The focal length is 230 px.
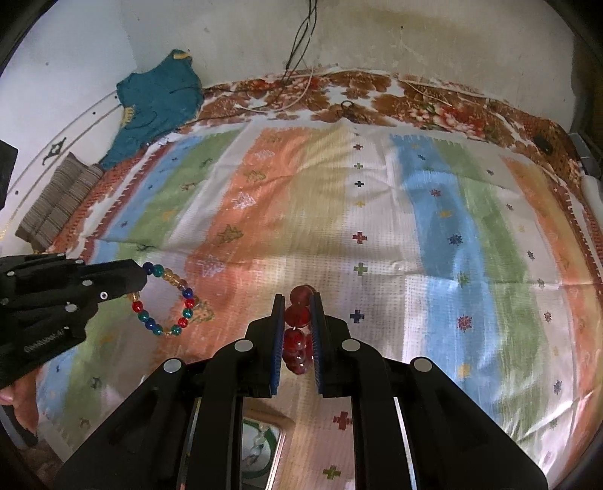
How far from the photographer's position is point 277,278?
0.28 metres

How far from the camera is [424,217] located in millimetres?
312

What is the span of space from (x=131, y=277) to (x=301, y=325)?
11.1 centimetres

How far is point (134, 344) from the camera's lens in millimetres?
227

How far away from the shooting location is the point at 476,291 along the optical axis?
0.755ft

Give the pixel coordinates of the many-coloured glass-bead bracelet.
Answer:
[166,302]

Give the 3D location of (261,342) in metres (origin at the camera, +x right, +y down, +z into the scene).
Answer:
(-0.015, 0.036, 0.081)

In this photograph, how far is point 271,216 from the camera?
0.34 m

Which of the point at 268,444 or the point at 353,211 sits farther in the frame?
the point at 353,211

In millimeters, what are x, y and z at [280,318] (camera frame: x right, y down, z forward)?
(-9, 32, 99)

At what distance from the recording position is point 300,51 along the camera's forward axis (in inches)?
24.84

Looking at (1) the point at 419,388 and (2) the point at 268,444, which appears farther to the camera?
(2) the point at 268,444

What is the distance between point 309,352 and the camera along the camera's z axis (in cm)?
11.7

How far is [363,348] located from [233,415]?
5.0 centimetres

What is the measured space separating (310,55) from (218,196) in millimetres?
690

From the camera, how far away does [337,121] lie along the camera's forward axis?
0.52 meters

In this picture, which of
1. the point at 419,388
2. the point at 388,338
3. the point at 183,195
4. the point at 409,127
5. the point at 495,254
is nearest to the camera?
the point at 419,388

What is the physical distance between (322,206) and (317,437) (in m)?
0.30
